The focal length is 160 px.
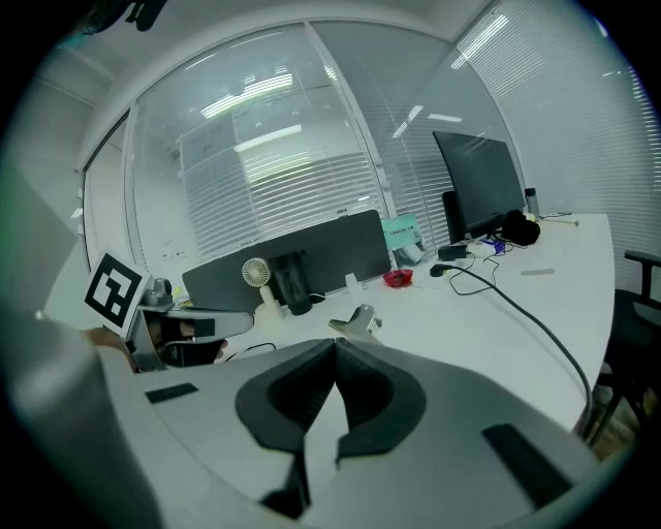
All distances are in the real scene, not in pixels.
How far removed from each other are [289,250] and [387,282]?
0.334 m

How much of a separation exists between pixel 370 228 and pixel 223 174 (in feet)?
2.056

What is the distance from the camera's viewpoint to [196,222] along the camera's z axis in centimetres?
52.4

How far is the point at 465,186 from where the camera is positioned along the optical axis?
1.364ft

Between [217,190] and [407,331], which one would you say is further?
[217,190]

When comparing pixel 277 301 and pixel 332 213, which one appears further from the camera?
pixel 332 213

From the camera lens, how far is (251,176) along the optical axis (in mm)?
524

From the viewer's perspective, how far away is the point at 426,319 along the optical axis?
27.4 cm

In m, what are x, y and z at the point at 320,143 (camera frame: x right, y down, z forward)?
(-0.049, -0.472, 0.524)

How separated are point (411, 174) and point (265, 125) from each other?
2.109 feet

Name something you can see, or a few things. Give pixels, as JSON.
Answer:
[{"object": "clip", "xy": [355, 321]}]

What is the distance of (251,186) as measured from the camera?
0.528 meters

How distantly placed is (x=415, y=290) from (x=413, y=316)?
12.0cm

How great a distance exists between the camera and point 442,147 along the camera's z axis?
1.288 ft

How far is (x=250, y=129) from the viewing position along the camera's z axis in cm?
49.9

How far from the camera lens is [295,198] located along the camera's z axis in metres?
0.547

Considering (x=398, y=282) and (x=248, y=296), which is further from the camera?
(x=248, y=296)

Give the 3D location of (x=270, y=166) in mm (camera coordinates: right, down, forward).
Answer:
(-244, -373, 525)
